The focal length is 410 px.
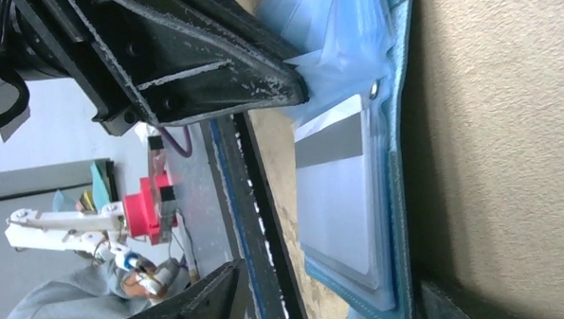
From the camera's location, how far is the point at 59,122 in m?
3.036

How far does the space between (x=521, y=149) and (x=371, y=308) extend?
0.225 feet

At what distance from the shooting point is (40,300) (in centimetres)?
116.4

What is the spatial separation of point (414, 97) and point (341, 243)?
55 mm

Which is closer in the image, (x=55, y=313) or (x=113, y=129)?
(x=113, y=129)

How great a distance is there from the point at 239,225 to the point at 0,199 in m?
3.203

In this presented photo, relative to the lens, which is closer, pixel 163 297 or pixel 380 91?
pixel 380 91

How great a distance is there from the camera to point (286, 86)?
172 millimetres

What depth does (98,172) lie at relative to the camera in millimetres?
2890

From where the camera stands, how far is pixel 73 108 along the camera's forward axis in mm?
3066

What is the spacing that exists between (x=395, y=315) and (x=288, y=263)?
0.174 metres

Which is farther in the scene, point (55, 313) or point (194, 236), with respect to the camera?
point (55, 313)

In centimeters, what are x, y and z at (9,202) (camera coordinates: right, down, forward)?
(-180.1, 28.8, 291.2)

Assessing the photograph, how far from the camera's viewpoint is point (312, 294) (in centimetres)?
24.8

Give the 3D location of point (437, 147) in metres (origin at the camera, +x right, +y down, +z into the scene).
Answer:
(0.048, -0.004, 0.124)

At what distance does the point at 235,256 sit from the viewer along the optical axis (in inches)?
15.72

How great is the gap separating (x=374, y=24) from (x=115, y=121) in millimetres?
140

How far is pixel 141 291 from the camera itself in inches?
44.14

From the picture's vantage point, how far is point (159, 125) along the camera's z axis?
8.31 inches

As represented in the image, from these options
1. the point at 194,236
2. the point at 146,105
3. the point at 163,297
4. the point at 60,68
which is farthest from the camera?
the point at 163,297

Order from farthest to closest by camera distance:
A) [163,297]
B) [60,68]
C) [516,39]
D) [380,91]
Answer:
[163,297], [60,68], [380,91], [516,39]

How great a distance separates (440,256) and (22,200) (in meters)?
3.378

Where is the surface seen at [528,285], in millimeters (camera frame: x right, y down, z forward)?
(64, 33, 99)
